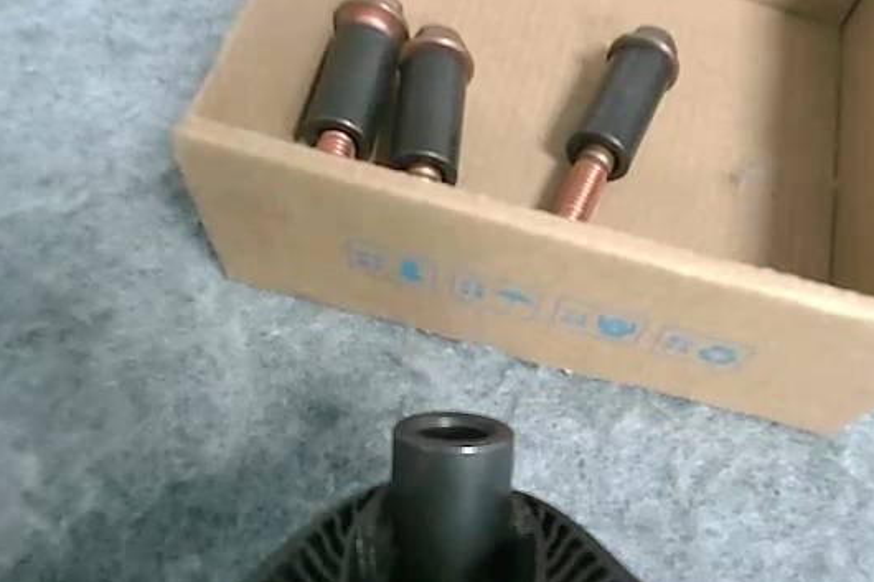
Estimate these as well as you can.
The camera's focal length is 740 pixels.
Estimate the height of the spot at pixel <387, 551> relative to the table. 1.6 inches.
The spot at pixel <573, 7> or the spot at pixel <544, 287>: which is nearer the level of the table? The spot at pixel <573, 7>.
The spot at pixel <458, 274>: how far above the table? 1.2 inches.
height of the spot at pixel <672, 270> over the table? 1.9 inches.
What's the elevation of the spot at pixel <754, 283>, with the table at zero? 2.0 inches.
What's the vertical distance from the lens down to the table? 6.2 inches.
